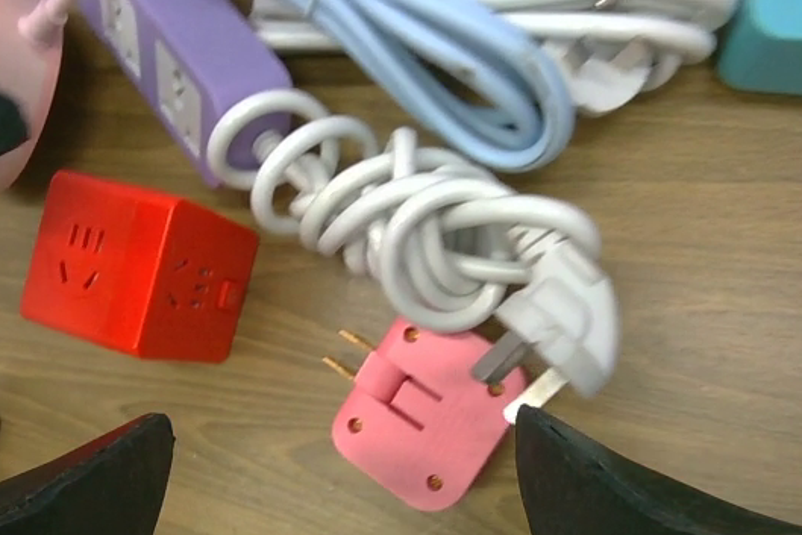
> Should the hand be moved left or right to match up with the red cube adapter seen at (138, 273)?
left
> How far forward of the tool tip is the purple power strip seen at (179, 28), along the tool axis in centimetres? Just the number.
15
> How far away along the pointing direction is the red cube adapter seen at (138, 273) from the gripper fingertips in centimetres? Just the number.
7
> how far do I still have to push forward to be even with the pink round socket seen at (6, 62)
(in centimetres) Just the number.
17
> L/R offset to the purple power strip seen at (179, 28) from the tips in centimetres?
6 left
> lateral delta fingertips to the pink round socket seen at (6, 62)
(in centimetres)
14 left
